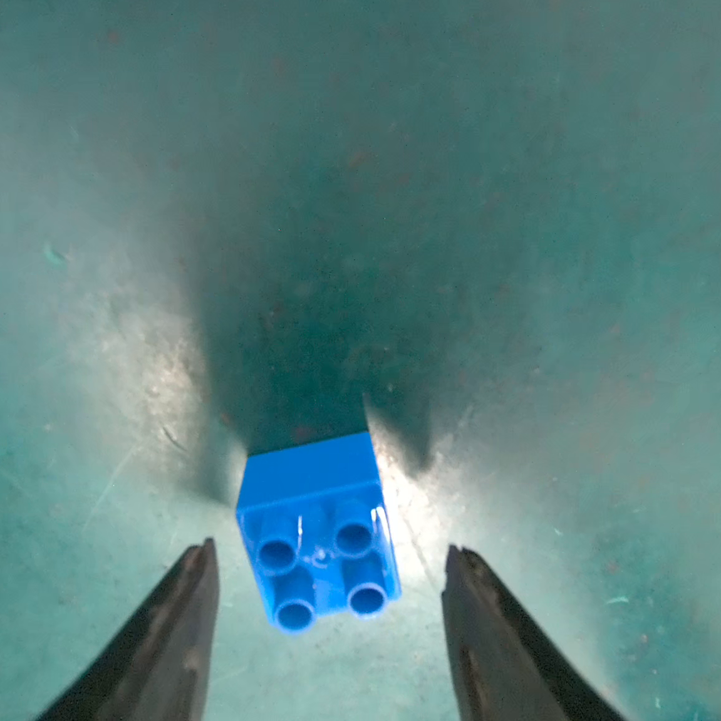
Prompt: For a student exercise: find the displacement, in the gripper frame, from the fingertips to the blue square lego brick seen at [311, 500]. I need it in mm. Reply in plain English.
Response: 4 millimeters left, 19 millimeters up and 2 millimeters forward from the fingertips.

